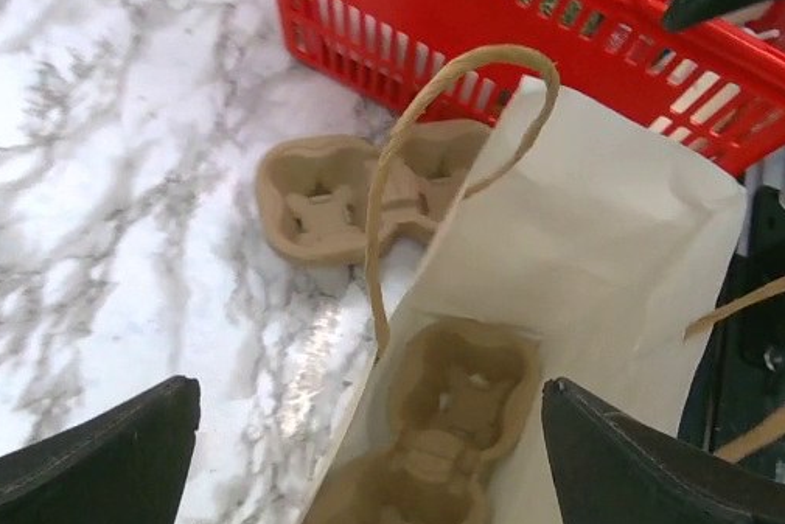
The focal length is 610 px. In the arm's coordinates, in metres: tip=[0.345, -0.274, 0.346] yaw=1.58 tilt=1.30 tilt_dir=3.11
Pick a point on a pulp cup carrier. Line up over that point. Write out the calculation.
Pulp cup carrier: at (422, 456)
Going straight down, the gripper lands at: (324, 514)
Error right in the picture ≈ 0.063 m
Error up in the picture ≈ 0.036 m
Picture right, in the arm's axes = (cos(yaw), sin(yaw)) = (cos(1.58), sin(1.58)) = (-0.009, 1.000)
Picture up, in the arm's axes = (-sin(yaw), cos(yaw)) = (-1.000, -0.009)
Move = error right × picture right + error up × picture up = 0.063 × (-0.009, 1.000) + 0.036 × (-1.000, -0.009) = (-0.037, 0.063) m
Goal = tip + move = (0.345, -0.274) + (-0.037, 0.063) = (0.308, -0.211) m
Distance to move = √((-0.037)² + 0.063²) = 0.073 m
Already lined up (within 0.02 m)? 0.073 ≥ 0.02, so no
